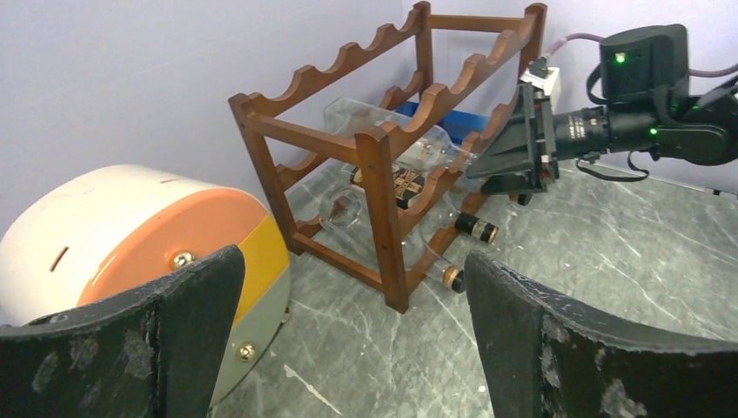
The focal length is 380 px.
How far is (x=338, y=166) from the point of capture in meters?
0.791

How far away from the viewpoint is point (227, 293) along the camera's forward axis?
13.2cm

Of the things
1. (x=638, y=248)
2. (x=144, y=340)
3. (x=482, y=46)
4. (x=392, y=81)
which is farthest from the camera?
(x=392, y=81)

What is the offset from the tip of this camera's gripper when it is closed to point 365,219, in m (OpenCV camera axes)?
(0.001, -0.005, 0.454)

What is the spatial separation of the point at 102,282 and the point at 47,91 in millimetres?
289

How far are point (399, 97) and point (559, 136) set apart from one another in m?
0.342

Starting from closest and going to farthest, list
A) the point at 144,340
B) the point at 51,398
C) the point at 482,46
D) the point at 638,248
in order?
the point at 51,398 < the point at 144,340 < the point at 638,248 < the point at 482,46

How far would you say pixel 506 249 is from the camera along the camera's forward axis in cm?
55.9

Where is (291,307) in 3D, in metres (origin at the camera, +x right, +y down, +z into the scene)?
(-0.109, 0.137, 0.534)

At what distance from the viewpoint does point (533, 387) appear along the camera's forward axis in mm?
86

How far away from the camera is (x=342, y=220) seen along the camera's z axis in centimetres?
59.5

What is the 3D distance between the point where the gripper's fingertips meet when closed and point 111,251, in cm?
24.1

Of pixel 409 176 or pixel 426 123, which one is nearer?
pixel 426 123

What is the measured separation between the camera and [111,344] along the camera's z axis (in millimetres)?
73

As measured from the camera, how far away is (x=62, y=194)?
0.370 meters

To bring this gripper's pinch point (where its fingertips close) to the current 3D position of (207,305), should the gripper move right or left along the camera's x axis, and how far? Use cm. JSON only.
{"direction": "left", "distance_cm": 4.4}

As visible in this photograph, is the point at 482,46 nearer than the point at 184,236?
No

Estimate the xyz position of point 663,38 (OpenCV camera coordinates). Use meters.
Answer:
(0.271, -0.158, 0.341)

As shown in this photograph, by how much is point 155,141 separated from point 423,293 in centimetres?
43.5

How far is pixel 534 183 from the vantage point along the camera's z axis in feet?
1.554

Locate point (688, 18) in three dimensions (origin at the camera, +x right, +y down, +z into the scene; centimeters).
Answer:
(45.8, -27.5, 53.2)

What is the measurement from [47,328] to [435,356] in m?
0.433

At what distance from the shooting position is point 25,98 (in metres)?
0.414

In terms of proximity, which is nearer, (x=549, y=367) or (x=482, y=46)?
(x=549, y=367)

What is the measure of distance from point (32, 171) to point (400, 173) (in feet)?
1.573

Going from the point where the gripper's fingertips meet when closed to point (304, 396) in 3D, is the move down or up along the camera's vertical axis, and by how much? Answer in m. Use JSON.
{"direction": "down", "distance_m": 0.199}

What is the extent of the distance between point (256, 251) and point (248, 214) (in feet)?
0.144
